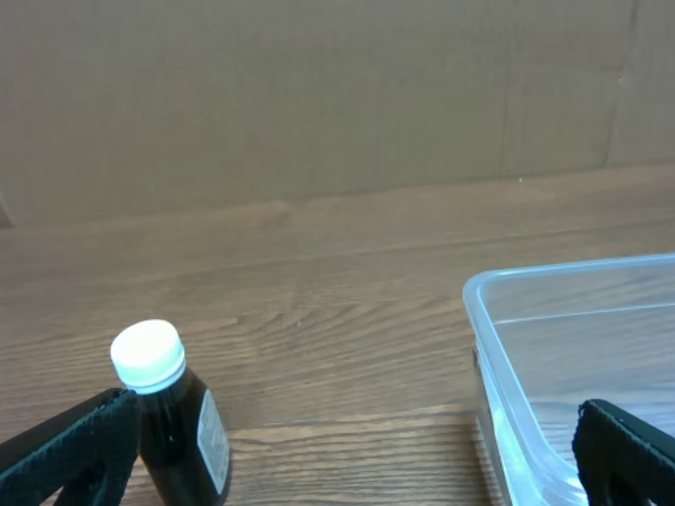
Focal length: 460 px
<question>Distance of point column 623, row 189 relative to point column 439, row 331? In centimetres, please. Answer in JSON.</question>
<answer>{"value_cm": 36}</answer>
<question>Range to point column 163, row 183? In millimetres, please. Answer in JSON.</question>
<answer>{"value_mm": 600}</answer>
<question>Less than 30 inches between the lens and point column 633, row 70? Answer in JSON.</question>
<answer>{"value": true}</answer>
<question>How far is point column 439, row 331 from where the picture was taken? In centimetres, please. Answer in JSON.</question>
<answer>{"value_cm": 36}</answer>
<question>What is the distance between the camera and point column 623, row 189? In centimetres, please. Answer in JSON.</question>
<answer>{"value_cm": 55}</answer>
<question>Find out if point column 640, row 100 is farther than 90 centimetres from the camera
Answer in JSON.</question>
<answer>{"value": false}</answer>
